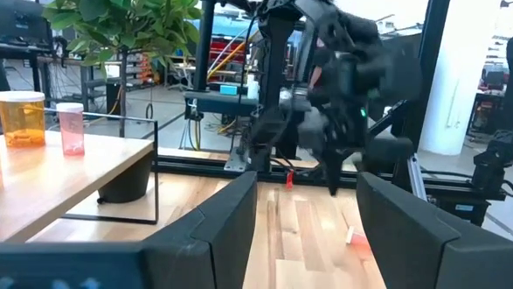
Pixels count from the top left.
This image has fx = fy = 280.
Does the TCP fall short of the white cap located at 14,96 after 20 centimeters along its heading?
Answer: yes
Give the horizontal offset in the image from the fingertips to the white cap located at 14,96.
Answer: 33.8 centimeters left
